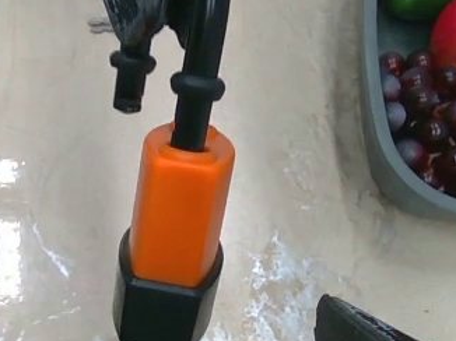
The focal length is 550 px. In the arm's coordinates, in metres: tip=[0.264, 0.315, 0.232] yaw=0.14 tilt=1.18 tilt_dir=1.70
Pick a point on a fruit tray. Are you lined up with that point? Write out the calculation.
Fruit tray: at (386, 32)
Going straight down, the gripper lands at: (154, 309)
Offset right in the picture ≈ 0.178 m
Offset up in the picture ≈ 0.251 m
Picture right, in the arm's axes = (cos(yaw), sin(yaw)) = (cos(0.14), sin(0.14)) = (0.990, 0.140)
Picture up, in the arm's axes = (-sin(yaw), cos(yaw)) = (-0.140, 0.990)
Move = offset right × picture right + offset up × picture up = 0.178 × (0.990, 0.140) + 0.251 × (-0.140, 0.990) = (0.141, 0.273) m
Goal = tip + move = (0.264, 0.315) + (0.141, 0.273) = (0.405, 0.588) m
Length of the move = √(0.141² + 0.273²) = 0.307 m
Lined up (within 0.02 m)? 0.307 ≥ 0.02, so no
